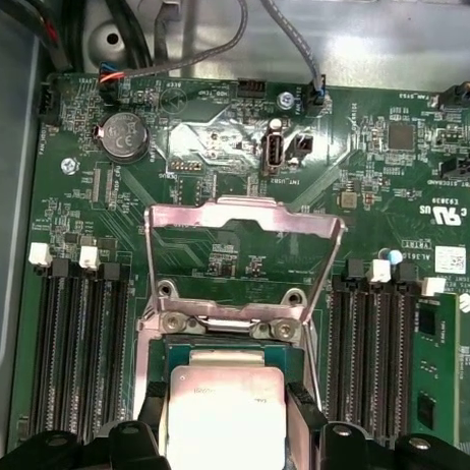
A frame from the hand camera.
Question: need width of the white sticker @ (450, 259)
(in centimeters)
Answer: 1.3

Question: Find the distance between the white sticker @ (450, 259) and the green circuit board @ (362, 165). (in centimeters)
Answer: 5.5

